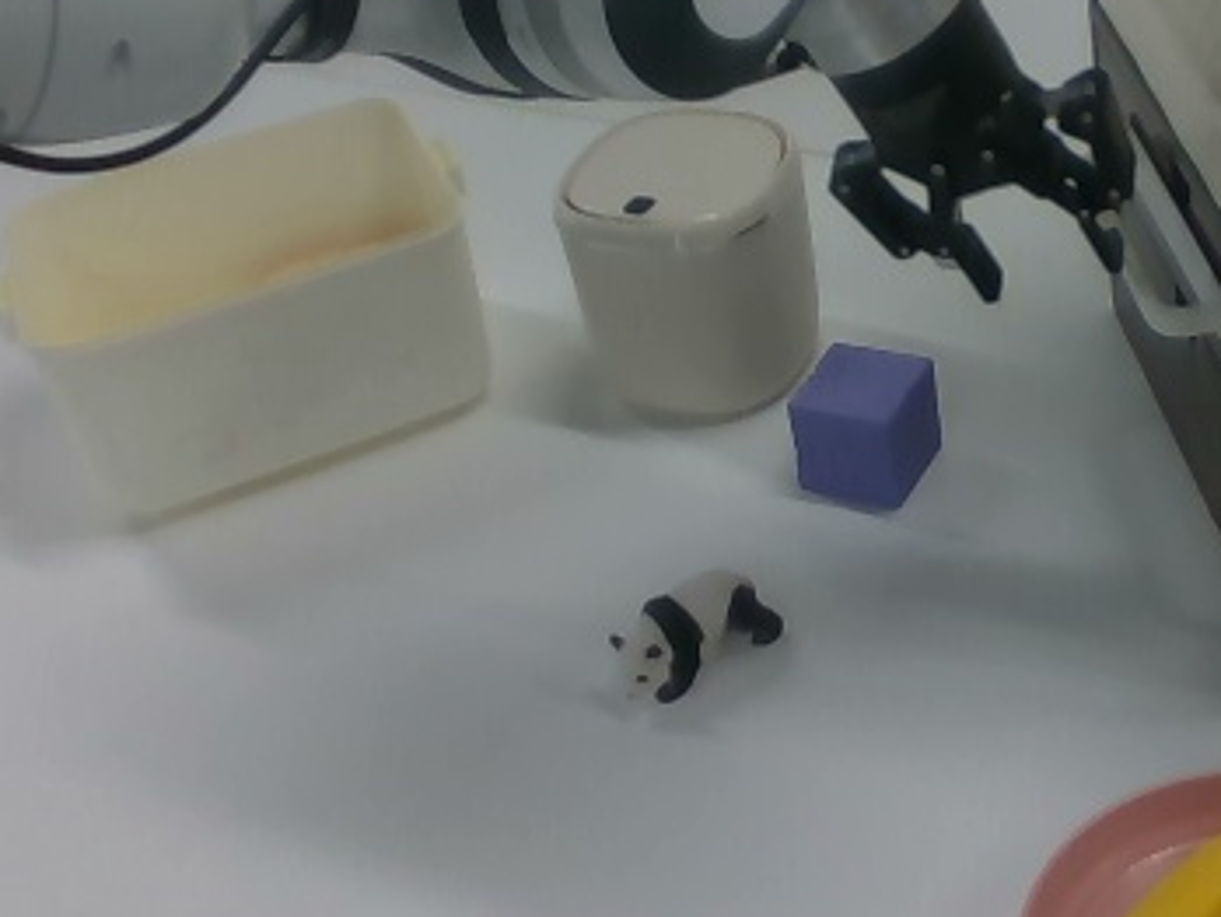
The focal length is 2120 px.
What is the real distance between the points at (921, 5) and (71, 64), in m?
0.369
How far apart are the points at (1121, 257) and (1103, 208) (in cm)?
3.3
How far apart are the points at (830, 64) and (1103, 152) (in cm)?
13.6
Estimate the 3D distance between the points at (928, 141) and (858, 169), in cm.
7.2
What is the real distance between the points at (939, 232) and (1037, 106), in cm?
9.0
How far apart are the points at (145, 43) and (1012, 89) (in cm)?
41.3
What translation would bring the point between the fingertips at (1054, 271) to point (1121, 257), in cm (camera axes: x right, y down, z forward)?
2.9, -0.6, -2.4
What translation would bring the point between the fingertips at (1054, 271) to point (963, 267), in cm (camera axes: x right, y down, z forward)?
-4.4, -0.2, -0.9
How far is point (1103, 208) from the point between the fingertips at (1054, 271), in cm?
5.7
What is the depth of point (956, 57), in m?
0.897
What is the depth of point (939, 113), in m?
0.907
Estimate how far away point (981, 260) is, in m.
1.021
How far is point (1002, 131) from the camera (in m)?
0.942
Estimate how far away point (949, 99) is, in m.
0.904
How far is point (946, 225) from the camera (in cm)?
98.3
